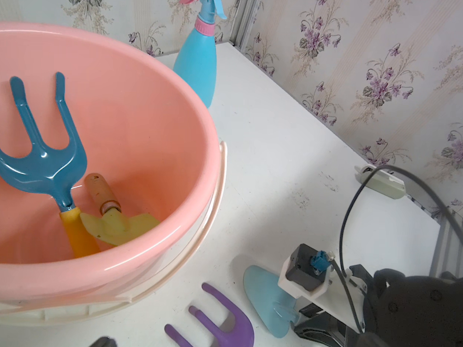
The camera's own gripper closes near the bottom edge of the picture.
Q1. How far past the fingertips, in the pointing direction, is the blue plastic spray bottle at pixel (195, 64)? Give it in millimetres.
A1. approximately 412mm

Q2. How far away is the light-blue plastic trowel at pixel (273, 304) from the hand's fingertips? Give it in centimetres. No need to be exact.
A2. approximately 26cm

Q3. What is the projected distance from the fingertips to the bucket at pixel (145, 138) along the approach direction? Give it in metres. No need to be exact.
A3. approximately 0.22m

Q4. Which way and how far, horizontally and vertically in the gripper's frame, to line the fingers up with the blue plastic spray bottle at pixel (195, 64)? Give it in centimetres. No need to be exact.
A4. 7cm left, 10cm up

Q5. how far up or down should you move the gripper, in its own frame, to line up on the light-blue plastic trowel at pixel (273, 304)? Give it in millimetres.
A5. 176mm down

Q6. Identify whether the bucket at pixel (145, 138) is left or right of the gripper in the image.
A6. left

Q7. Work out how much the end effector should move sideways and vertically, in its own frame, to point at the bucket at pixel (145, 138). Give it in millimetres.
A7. 103mm left, 26mm up

